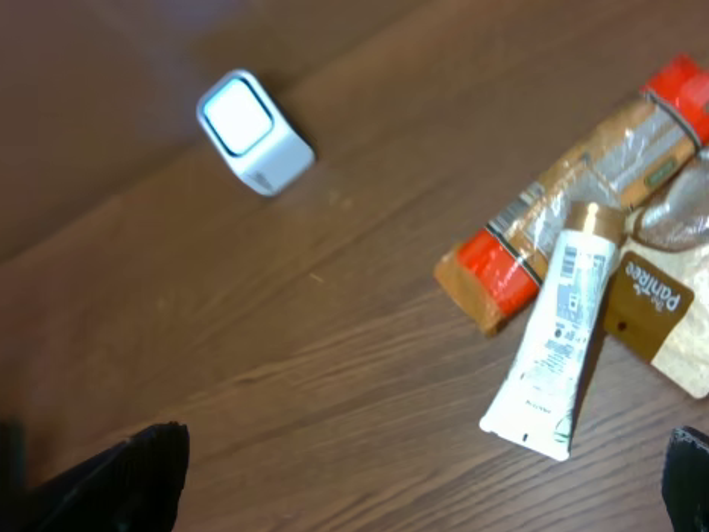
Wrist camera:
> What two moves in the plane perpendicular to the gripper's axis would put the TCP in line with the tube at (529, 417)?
right by 87 millimetres, down by 209 millimetres
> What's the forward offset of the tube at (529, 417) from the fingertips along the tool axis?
252 millimetres
